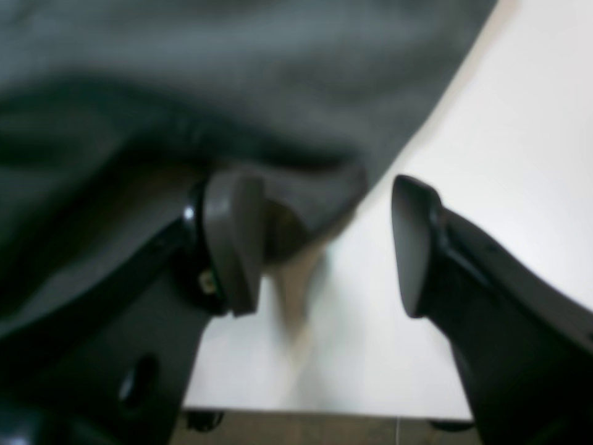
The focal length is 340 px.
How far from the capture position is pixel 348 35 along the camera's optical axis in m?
0.12

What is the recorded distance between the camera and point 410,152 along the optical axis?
0.431 feet

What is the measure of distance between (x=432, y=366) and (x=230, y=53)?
0.14 metres

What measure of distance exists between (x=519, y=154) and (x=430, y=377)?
99 mm

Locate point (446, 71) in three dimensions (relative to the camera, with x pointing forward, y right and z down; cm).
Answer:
(12.8, 5.9, -5.9)

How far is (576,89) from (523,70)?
0.082 ft

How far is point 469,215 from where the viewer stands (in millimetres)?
133

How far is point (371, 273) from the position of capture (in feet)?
0.43

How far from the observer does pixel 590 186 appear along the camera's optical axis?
0.13 metres

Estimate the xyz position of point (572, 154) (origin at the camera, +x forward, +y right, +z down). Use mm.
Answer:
(132, 116, -29)

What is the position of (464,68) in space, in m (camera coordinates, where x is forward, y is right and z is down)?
(0.129, 0.067, -0.061)

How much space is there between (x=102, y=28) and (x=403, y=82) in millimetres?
105

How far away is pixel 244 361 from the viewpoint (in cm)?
13.4

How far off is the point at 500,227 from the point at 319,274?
0.08 m

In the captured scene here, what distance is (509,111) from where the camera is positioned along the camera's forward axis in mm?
130

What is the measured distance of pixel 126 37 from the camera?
4.53 inches

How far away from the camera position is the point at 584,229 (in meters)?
0.13

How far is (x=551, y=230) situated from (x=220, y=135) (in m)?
0.14
